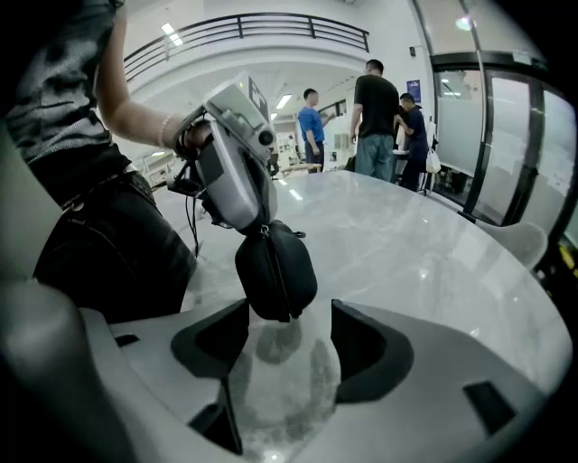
1. What depth would a depth sensor at the camera report for the point at (370, 165)?
A: 0.625 metres
B: 1.166 metres
B
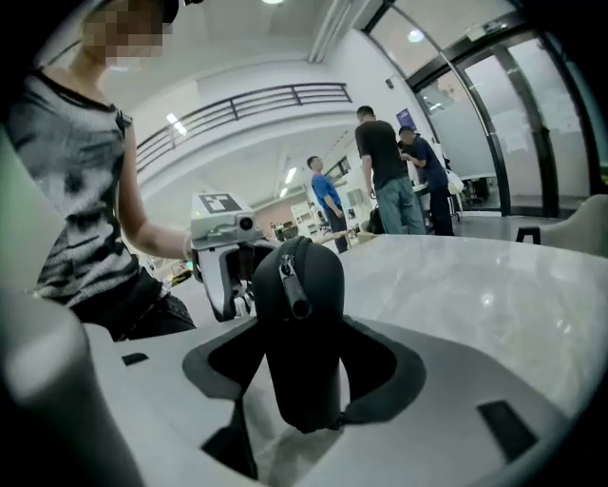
2. What depth would a depth sensor at the camera report for the point at (392, 165)?
A: 1.008 metres
B: 0.676 metres
A
